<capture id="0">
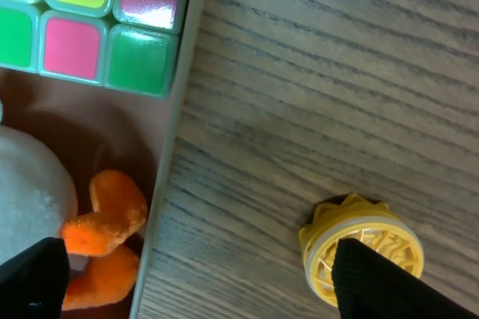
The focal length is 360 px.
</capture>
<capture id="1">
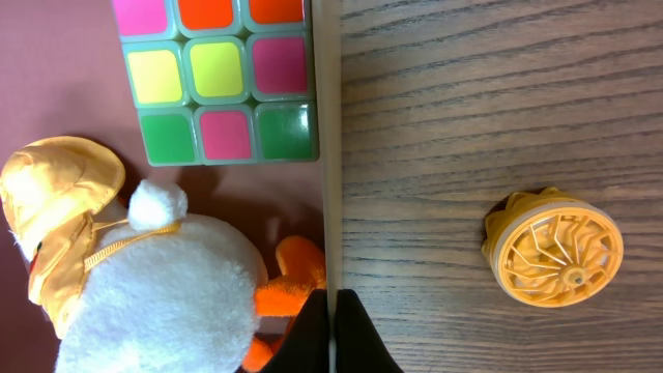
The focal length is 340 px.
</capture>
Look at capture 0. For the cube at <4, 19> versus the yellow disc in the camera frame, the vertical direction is up.
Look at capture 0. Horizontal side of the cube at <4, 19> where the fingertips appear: right
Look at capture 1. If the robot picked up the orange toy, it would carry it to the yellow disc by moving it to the right in the frame.
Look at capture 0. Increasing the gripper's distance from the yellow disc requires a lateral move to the left.
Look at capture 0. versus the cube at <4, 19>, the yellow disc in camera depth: farther
